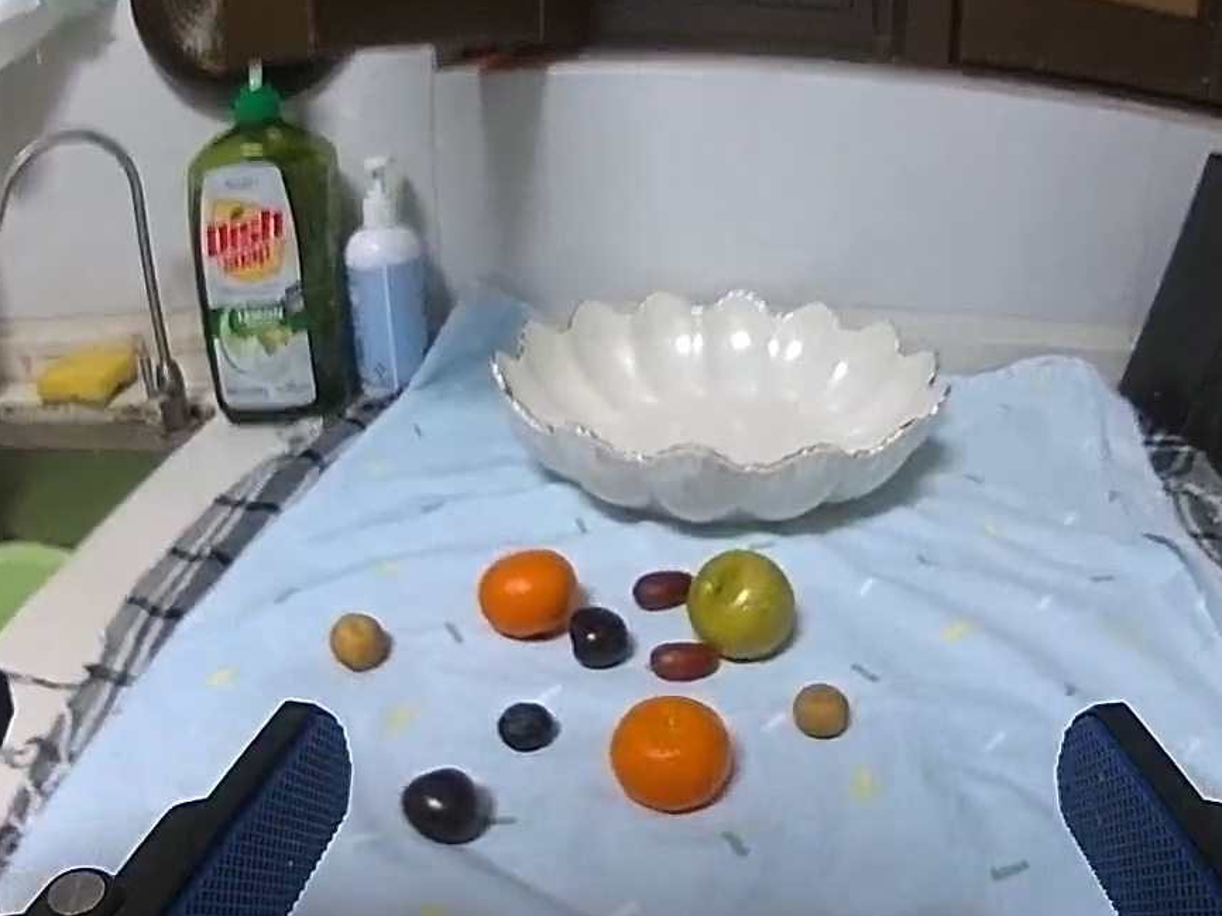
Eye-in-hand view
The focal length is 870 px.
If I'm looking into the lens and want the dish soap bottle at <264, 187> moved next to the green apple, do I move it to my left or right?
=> left
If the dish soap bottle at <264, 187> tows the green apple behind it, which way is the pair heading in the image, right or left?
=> left
